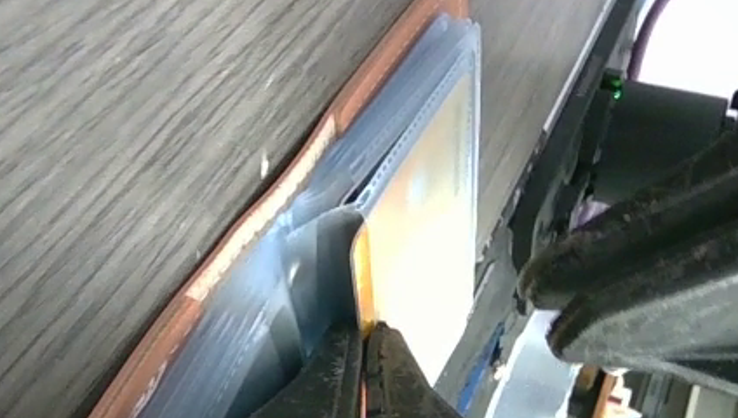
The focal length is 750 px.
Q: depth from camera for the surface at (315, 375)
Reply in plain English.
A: Around 11.1 centimetres.
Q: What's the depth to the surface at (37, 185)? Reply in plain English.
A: Roughly 7.7 centimetres from the viewpoint.
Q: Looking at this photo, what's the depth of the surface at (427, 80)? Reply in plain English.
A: 15.2 centimetres or so.
